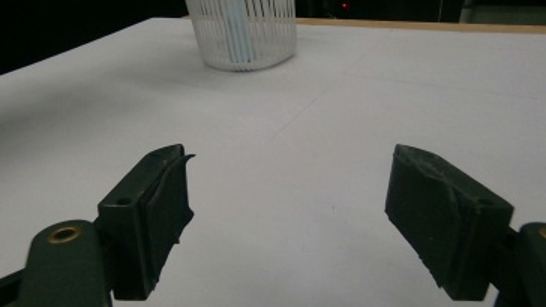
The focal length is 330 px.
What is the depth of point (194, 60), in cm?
43.2
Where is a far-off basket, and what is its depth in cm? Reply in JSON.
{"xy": [245, 20], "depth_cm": 33.1}
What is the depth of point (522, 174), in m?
0.189
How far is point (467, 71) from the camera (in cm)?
29.9
